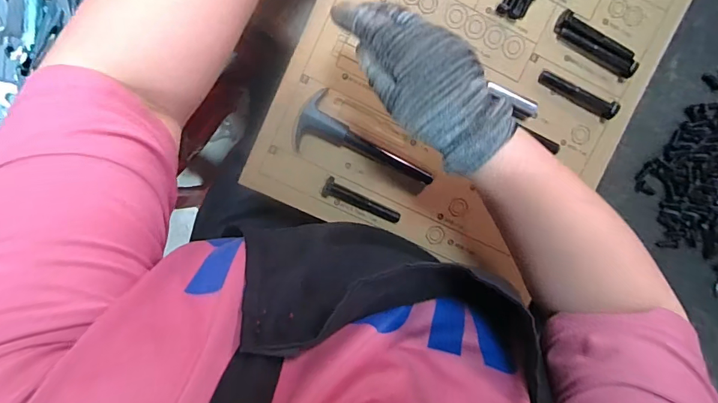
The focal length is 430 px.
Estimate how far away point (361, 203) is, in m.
0.388
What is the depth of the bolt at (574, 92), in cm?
38.8
